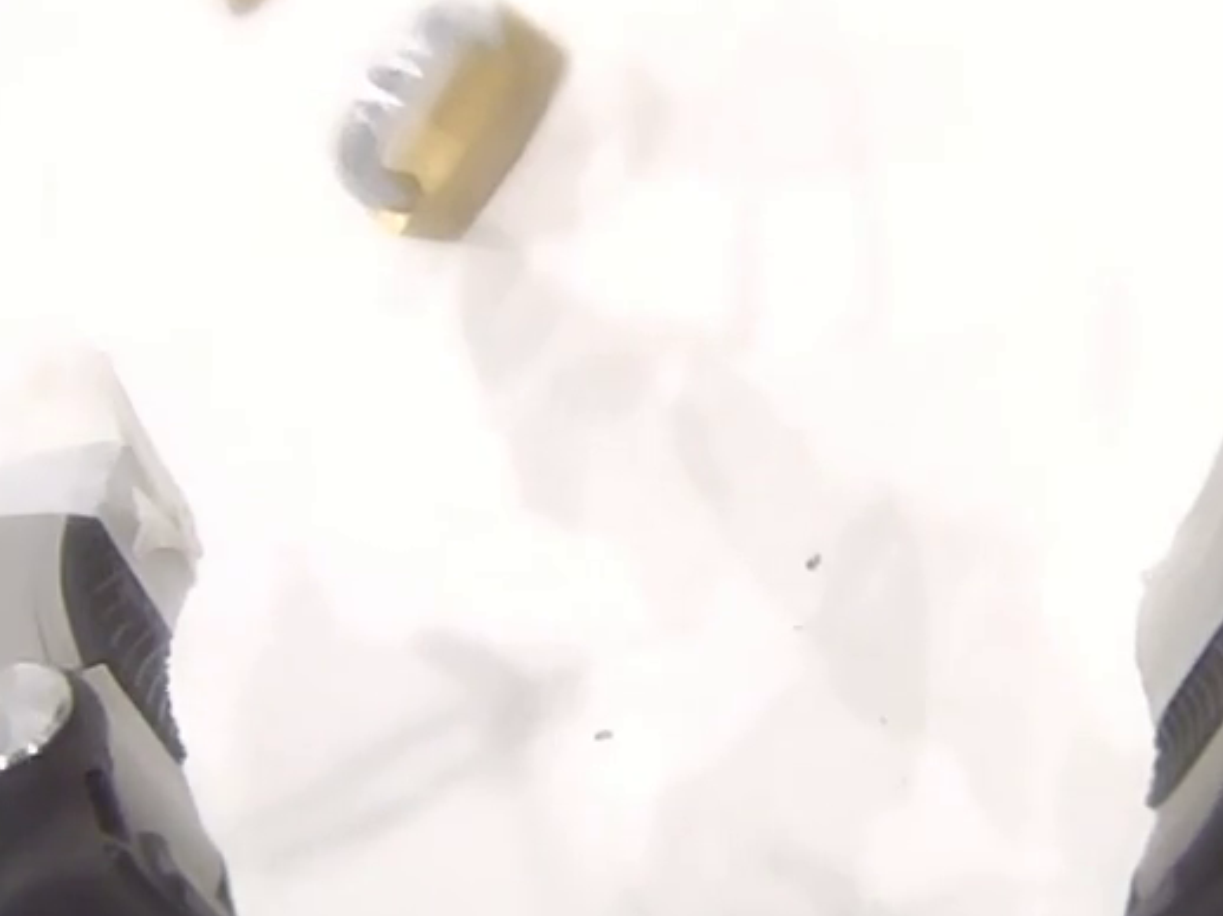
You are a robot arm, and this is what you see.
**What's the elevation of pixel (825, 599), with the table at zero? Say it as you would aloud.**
Zero centimetres.

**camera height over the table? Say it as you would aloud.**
Twenty-three centimetres.

